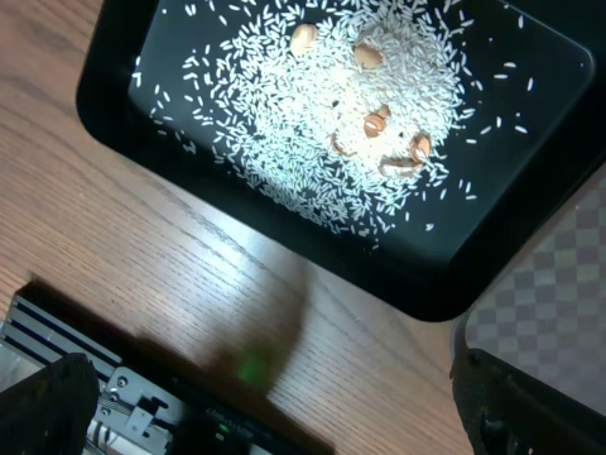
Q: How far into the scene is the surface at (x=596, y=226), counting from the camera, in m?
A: 0.268 m
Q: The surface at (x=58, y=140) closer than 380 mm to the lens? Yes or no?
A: Yes
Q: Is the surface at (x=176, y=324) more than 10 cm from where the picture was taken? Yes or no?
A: Yes
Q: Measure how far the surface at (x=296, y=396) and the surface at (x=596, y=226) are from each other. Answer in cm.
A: 24.6 cm
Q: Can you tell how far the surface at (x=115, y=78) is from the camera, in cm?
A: 25.3 cm
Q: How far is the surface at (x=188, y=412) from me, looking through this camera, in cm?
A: 32.7 cm
